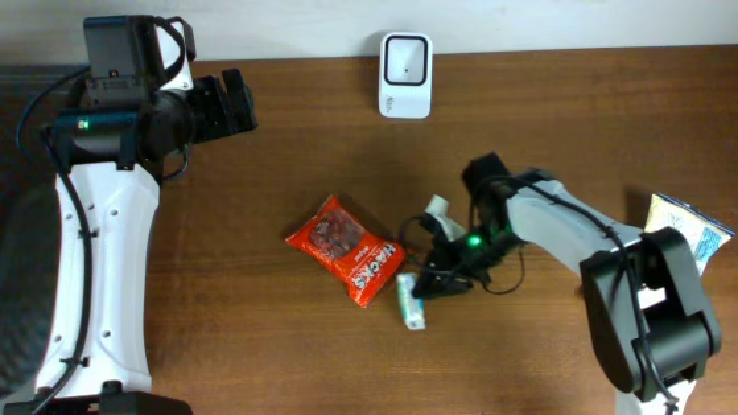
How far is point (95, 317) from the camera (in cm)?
42.6
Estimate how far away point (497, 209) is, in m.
0.71
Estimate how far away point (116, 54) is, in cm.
51.4
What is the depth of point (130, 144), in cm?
47.2
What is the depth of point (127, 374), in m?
0.42
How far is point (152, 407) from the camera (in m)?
0.42
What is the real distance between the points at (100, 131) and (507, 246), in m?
0.49
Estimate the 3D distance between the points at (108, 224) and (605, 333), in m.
0.41
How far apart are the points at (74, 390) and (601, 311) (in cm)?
41.0
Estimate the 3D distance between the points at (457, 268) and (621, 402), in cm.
26.9
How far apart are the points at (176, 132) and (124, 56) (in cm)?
8.8
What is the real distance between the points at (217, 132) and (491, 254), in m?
0.37
